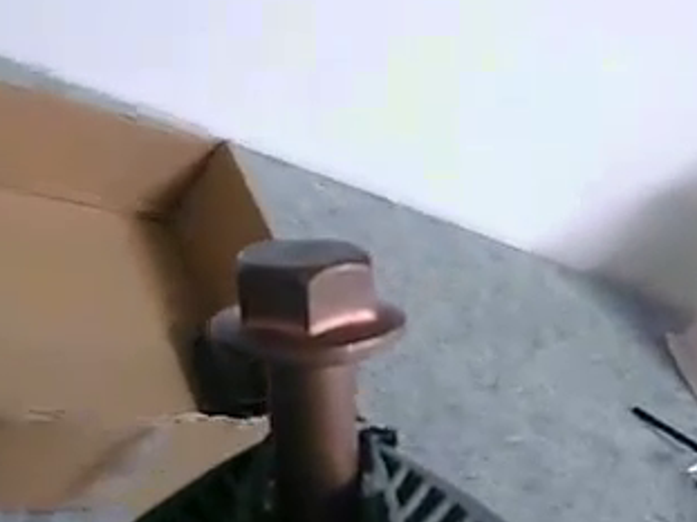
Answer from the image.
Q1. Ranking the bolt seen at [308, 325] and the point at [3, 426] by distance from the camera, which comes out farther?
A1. point at [3, 426]

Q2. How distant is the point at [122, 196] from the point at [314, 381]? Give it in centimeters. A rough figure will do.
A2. 33

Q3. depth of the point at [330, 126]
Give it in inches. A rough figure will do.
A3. 22

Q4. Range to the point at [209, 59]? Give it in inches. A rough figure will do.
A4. 20

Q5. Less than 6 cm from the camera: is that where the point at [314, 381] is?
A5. no

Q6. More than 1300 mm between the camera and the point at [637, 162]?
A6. no

